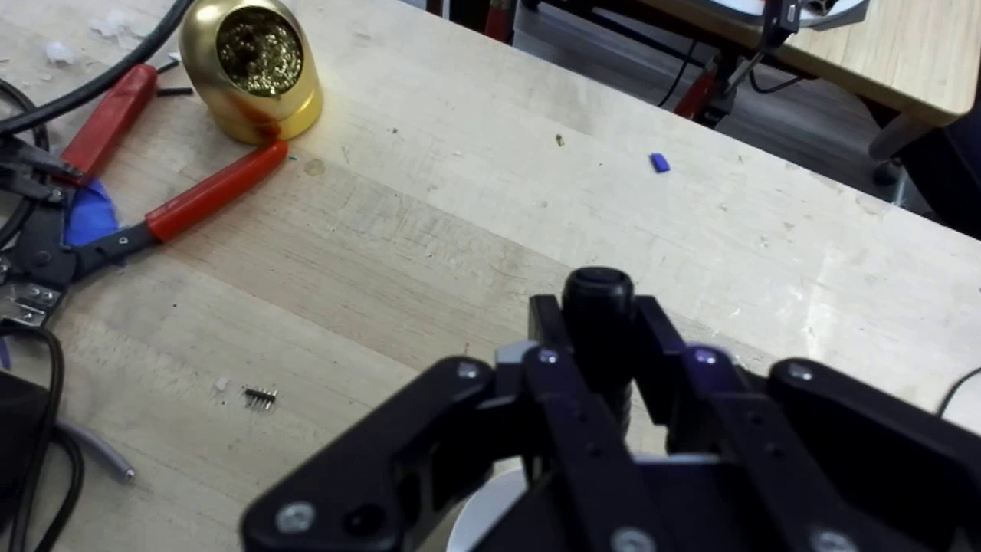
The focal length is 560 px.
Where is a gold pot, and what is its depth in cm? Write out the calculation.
Pixel: (247, 56)
Edges: (192, 82), (311, 52)
Span in the image = √((311 − 192)² + (82 − 52)²) = 123 px
Actual span ≈ 6.3 cm
Distance from the camera = focal length × actual span / span in the image = 560 × 6.3 / 123 = 28.7 cm
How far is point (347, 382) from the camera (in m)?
0.293
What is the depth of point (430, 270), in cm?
32.0
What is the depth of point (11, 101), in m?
0.329
